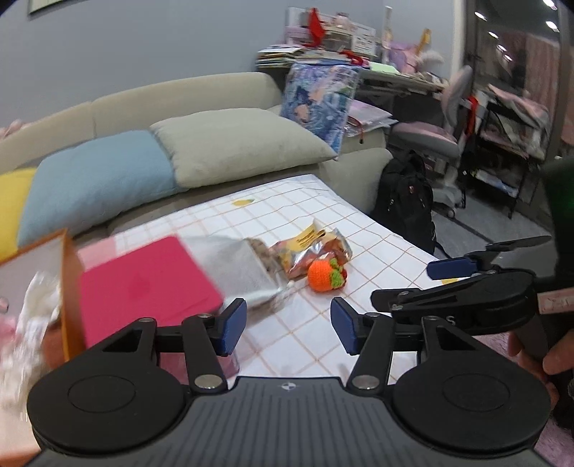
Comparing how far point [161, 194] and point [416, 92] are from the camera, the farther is point [416, 92].
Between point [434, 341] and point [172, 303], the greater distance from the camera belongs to point [172, 303].
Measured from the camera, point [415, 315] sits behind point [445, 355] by 7.0 cm.
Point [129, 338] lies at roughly 8.1 cm from the camera.
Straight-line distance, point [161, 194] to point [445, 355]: 60.1 cm.
